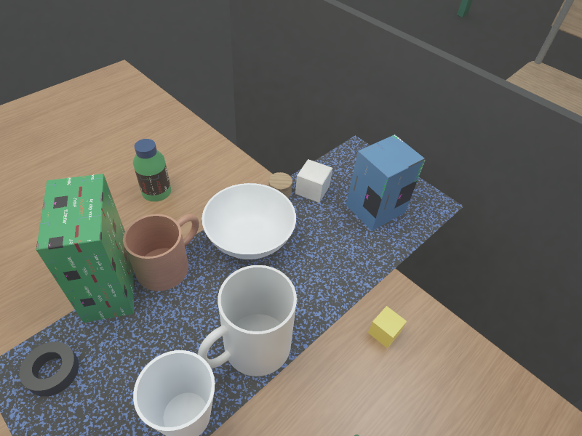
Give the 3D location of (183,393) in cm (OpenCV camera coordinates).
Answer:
(-12.4, 20.3, 50.4)

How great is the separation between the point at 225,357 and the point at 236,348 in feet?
0.121

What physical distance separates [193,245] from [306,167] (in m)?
0.216

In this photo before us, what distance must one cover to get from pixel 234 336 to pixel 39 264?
0.335 m

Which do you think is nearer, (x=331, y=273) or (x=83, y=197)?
(x=83, y=197)

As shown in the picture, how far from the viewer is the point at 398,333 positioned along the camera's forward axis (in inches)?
22.03

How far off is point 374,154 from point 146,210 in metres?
0.360

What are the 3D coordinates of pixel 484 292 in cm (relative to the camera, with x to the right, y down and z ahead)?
(42.8, 16.5, 96.5)

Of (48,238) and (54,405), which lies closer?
(48,238)

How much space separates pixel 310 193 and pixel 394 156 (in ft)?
0.501

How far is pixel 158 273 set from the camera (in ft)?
1.847

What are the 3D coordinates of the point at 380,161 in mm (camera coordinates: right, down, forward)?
(125, -79, 614)

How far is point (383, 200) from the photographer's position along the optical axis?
632 mm

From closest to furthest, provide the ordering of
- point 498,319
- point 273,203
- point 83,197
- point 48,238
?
point 48,238 < point 83,197 < point 273,203 < point 498,319

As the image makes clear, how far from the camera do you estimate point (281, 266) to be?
2.071ft

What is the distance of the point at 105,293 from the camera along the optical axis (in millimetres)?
521

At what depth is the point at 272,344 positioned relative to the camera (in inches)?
18.43

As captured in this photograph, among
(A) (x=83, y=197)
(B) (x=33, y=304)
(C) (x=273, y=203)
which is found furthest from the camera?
(C) (x=273, y=203)

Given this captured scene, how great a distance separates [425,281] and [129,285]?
2.502 feet

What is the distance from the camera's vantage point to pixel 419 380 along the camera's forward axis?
53.4 cm

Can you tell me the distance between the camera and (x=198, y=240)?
65.3 centimetres

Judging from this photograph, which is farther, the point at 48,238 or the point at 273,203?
the point at 273,203

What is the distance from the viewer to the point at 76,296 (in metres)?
0.511
